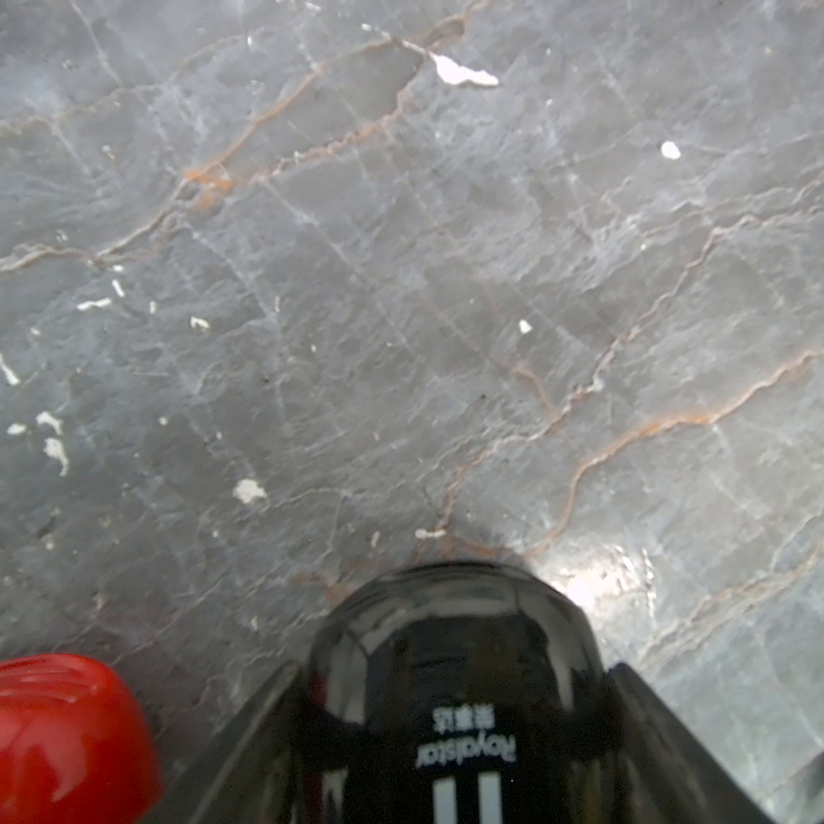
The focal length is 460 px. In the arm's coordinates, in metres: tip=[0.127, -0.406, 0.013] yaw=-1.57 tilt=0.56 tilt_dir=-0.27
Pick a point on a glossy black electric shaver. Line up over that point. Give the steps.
Glossy black electric shaver: pixel (455, 684)
Going straight down, the gripper lands at: (456, 677)
Gap right in the picture: about -0.004 m
Gap up in the picture: about 0.009 m
Picture right, in the arm's axes = (cos(yaw), sin(yaw)) = (cos(-1.57), sin(-1.57)) = (0.001, -1.000)
Picture up, in the arm's axes = (-sin(yaw), cos(yaw)) = (1.000, 0.001)
Move = gap right * picture right + gap up * picture up = -0.004 * (0.001, -1.000) + 0.009 * (1.000, 0.001) = (0.009, 0.004) m
New position = tip + move = (0.127, -0.406) + (0.009, 0.004) = (0.136, -0.402) m
Distance to move = sqrt(0.009^2 + 0.004^2) = 0.010 m
Lined up to begin with (within 0.02 m)? 0.010 < 0.02, so yes
